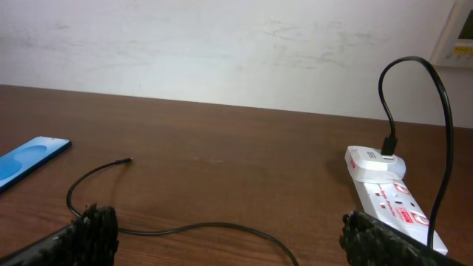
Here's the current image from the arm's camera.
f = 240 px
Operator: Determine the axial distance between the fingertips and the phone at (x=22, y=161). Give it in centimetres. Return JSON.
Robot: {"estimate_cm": 25.5}
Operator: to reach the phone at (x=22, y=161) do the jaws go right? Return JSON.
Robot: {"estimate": false}
